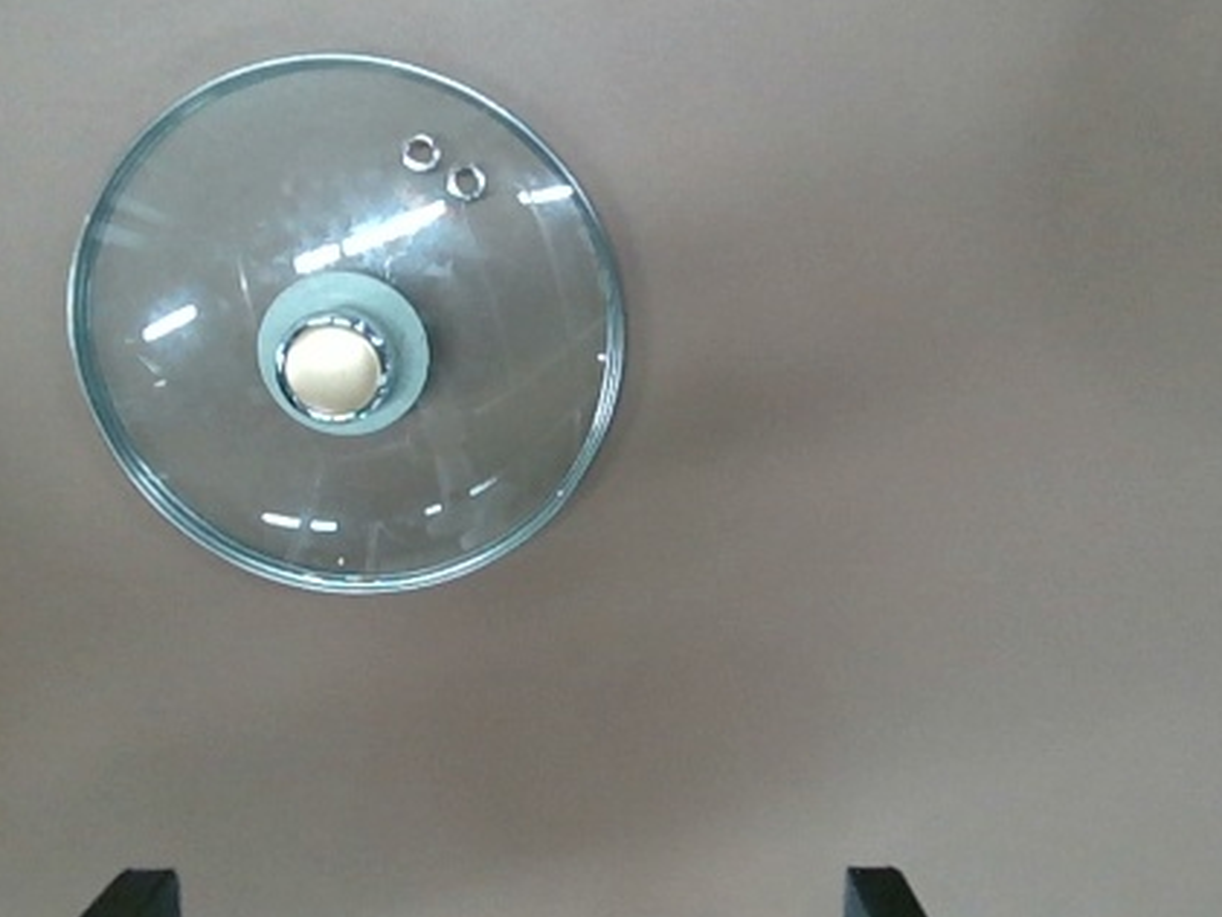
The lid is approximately 24 cm in width.
